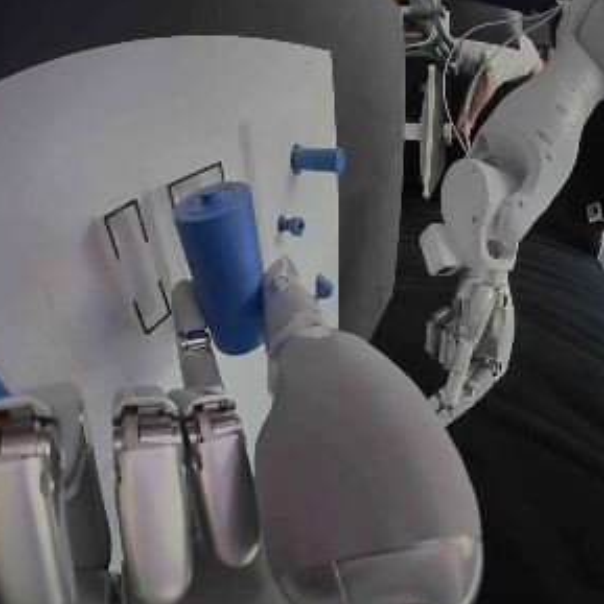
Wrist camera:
The photo places the surface at [347, 318] at a depth of 48.9 cm.
From the look of it, the surface at [42, 264] is 9.5 cm from the camera.
The z-distance from the camera to the surface at [494, 360] is 31.2 cm.
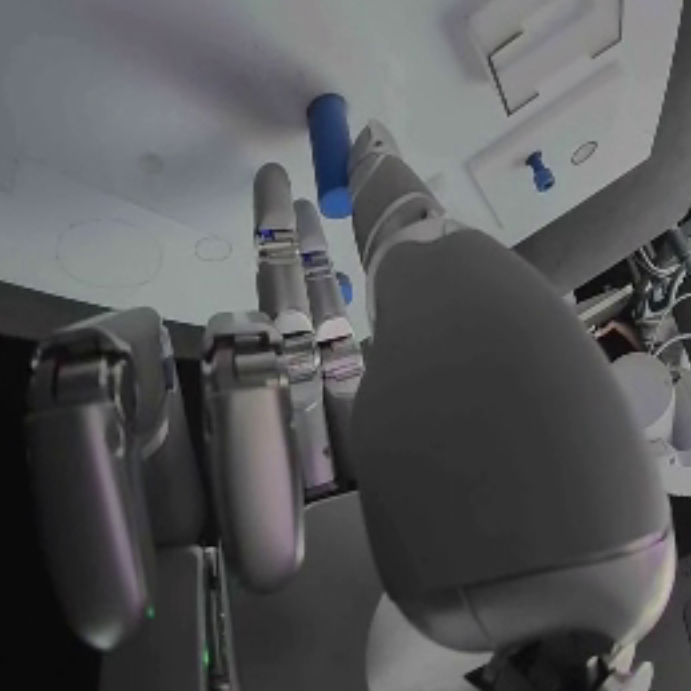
The photo places the surface at [617, 177] at a depth of 26.5 cm.
From the look of it, the small blue peg seen at [329, 145] is 12.1 cm from the camera.
The z-distance from the camera to the surface at [142, 153] is 13.5 cm.
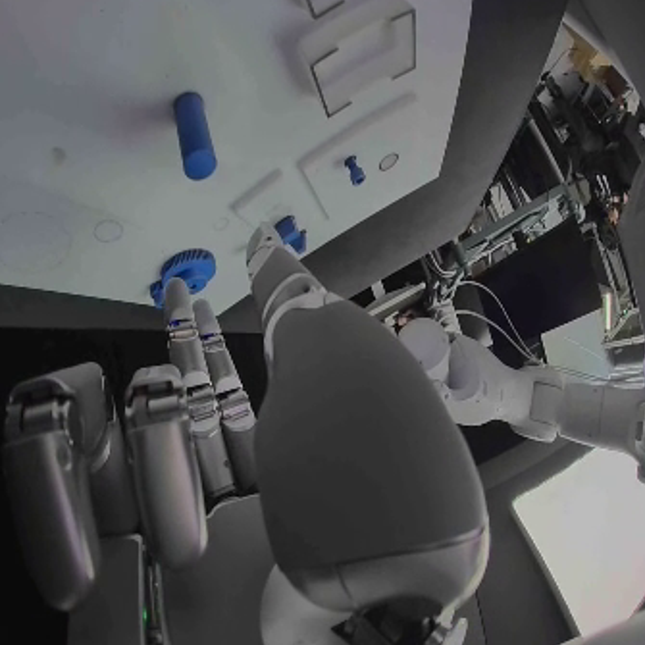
The photo places the short peg seen at [195, 135] at a depth of 10.0 cm.
From the look of it, the surface at [399, 214] is 40.4 cm from the camera.
The z-distance from the camera to the surface at [384, 193] is 31.1 cm.
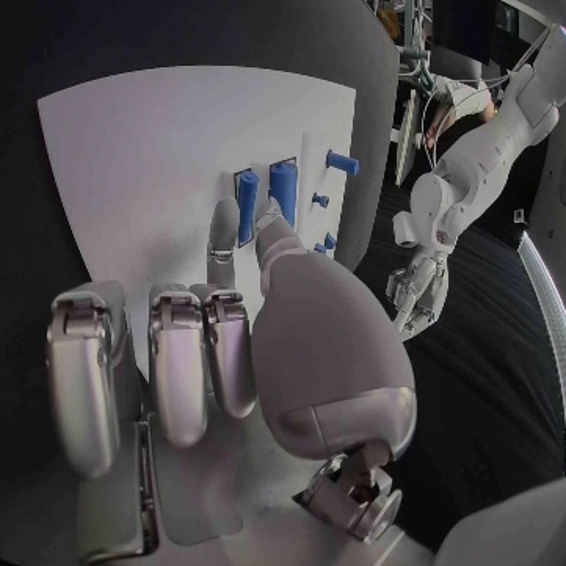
The photo places the surface at [151, 217] at a depth of 12.1 cm.
From the look of it, the surface at [113, 126] is 8.0 cm from the camera.
The z-distance from the camera to the surface at [411, 308] is 34.6 cm.
